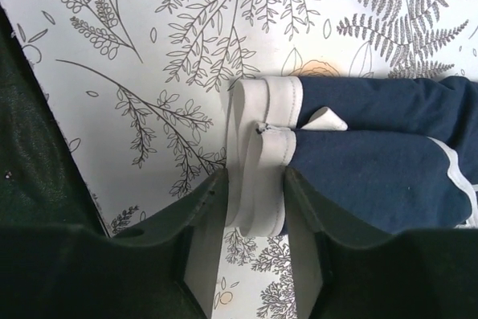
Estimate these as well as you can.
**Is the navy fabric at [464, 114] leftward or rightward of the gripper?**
right

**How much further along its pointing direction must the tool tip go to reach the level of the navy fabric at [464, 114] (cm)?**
5 cm

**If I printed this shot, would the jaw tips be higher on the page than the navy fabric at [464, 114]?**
no

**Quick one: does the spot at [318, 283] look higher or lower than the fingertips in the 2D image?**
lower

